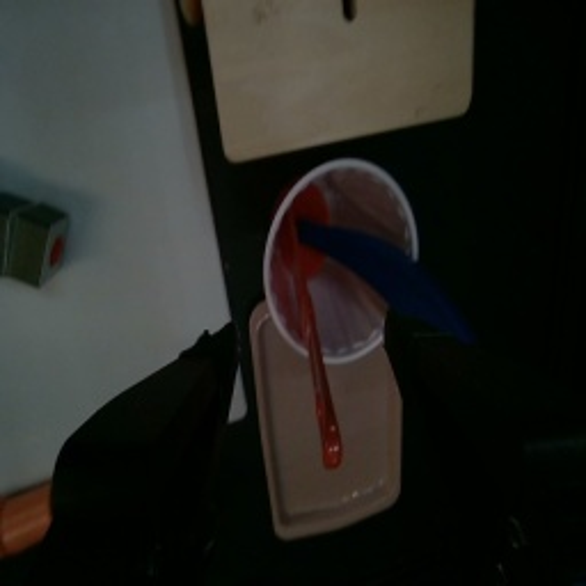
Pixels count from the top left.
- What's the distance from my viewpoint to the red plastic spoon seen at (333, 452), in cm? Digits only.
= 14.9
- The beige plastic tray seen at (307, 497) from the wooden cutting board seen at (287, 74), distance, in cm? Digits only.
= 32.3
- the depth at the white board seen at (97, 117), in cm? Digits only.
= 26.0
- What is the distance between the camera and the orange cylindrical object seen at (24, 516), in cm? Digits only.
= 30.5
